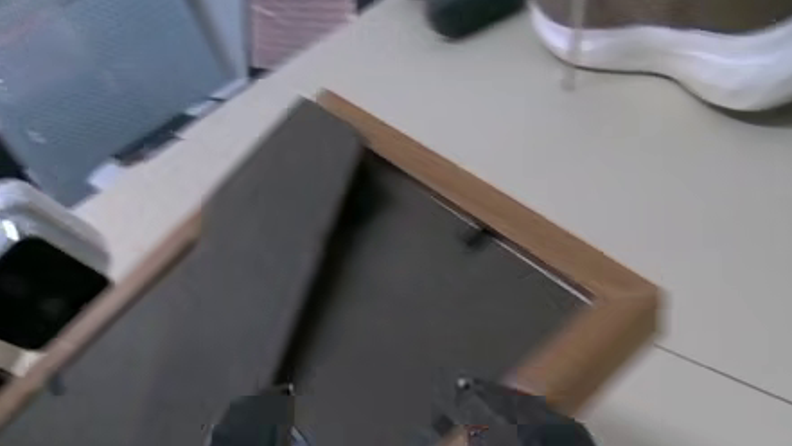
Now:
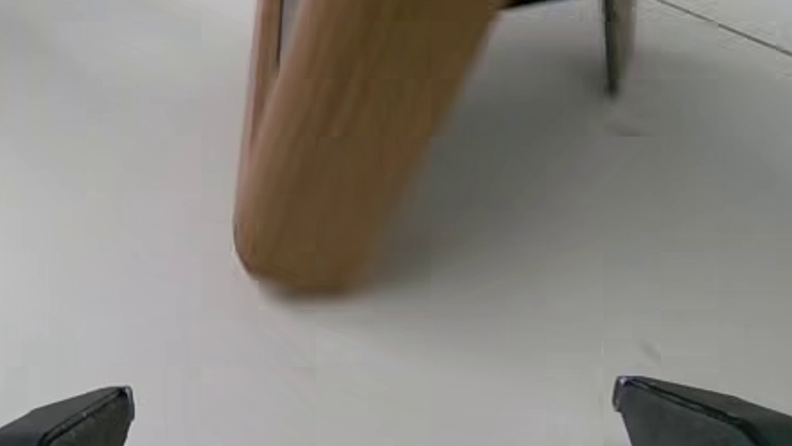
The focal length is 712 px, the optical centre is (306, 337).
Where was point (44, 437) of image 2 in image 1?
on the gripper
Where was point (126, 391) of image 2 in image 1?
on the gripper
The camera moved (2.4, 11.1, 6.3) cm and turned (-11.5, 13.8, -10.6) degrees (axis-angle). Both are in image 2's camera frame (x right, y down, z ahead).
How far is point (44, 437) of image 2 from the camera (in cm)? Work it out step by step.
Match in image 1: it moves with the camera, so can't triangulate
Estimated depth ≈ 7.5 cm
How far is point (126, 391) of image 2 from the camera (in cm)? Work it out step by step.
Match in image 1: it moves with the camera, so can't triangulate
Estimated depth ≈ 10.1 cm
